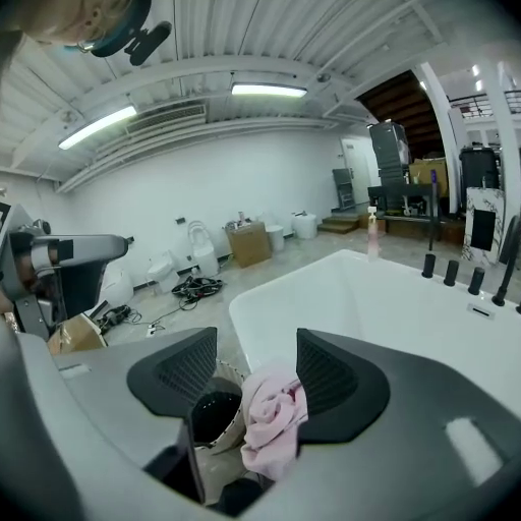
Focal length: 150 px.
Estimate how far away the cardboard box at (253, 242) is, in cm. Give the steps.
True size ≈ 59.5 cm
Edge pixels: (232, 249), (267, 239)
Apparent size = √((267 − 232)² + (249 − 239)²) = 36 px
Depth = focal length × true size / apparent size = 150 × 59.5 / 36 = 247.9 cm
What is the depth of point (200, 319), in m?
1.470
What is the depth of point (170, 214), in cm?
264.9
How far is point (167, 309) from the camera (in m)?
1.769
